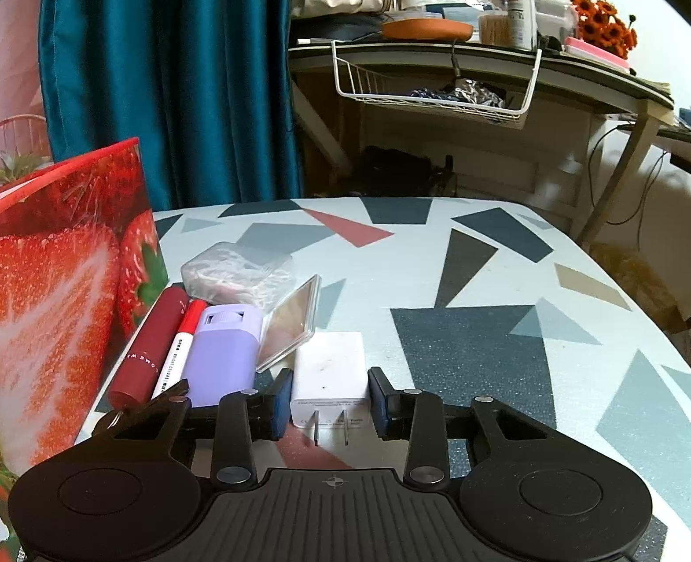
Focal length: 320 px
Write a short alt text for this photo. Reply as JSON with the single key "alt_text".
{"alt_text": "A black gripper around a small white plug on a table with a geometric pattern, with other small items nearby and a cluttered desk behind."}
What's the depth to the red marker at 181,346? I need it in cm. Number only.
17.7
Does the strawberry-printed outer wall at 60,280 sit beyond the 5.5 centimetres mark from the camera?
yep
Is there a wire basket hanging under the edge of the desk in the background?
Yes, a wire basket hangs under the edge of the desk.
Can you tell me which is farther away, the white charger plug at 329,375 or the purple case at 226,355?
purple case
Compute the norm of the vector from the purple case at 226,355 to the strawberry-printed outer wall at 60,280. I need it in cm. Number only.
10.5
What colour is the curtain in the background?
The curtain is teal blue.
